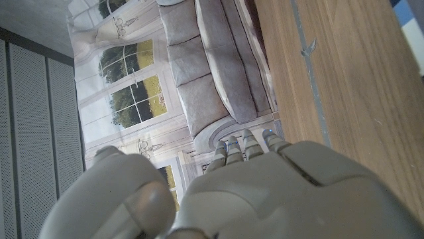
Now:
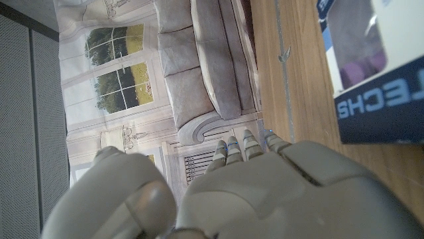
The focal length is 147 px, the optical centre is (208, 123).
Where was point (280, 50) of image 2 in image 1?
[301, 45]
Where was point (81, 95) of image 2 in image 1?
[97, 113]
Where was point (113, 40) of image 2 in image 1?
[125, 57]
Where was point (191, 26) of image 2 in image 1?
[198, 35]
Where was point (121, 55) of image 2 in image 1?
[133, 70]
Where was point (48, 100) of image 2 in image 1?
[64, 121]
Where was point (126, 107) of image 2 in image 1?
[141, 120]
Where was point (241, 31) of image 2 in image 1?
[249, 34]
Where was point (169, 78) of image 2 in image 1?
[182, 88]
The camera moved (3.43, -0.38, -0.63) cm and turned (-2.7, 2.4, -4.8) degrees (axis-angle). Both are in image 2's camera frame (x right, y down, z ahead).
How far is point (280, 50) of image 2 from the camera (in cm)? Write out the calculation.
Match in image 1: (301, 45)
Lens distortion: small, but non-square pixels can throw off triangulation
Depth by eye ≈ 27.7 cm
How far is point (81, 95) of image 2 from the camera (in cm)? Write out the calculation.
Match in image 1: (97, 113)
Lens distortion: small
Without the rotation = (97, 113) rotated by (2.7, -2.4, 4.8) degrees = (88, 96)
Shift in x = 88 − 81 = 7 px, too small to triangulate
Depth by eye ≈ 64.9 cm
